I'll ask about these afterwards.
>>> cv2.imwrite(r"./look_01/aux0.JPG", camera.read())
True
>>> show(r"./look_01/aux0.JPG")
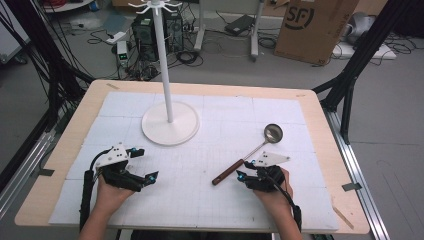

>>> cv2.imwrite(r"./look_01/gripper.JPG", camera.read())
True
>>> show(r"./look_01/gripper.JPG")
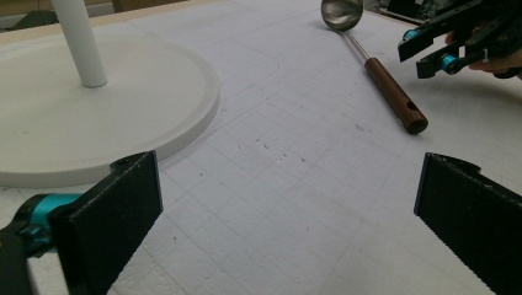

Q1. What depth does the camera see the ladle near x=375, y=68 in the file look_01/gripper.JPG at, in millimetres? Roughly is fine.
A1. 319 mm

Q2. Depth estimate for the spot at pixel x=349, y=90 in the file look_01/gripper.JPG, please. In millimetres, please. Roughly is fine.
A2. 306 mm

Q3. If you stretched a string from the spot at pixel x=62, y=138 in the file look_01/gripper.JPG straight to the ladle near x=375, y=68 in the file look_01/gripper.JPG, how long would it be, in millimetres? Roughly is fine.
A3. 317 mm

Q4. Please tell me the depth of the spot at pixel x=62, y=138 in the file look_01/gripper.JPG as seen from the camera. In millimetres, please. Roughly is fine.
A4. 179 mm

